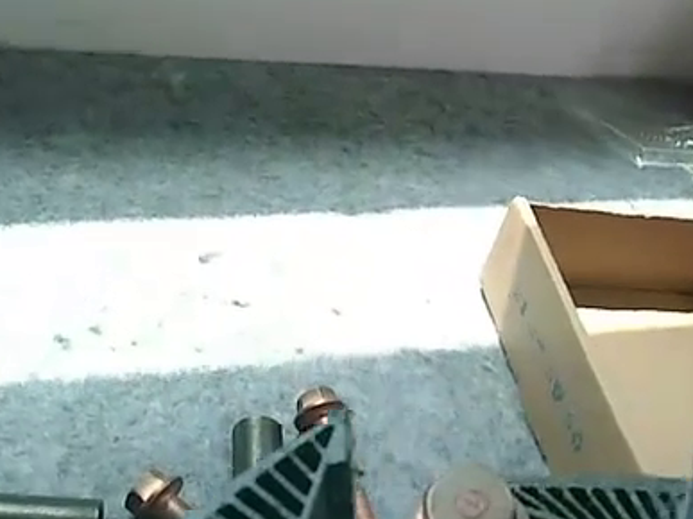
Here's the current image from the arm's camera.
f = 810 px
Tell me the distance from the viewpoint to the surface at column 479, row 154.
~19.0 in
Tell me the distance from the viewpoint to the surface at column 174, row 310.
~13.2 in
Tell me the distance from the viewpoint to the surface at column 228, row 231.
~15.0 in
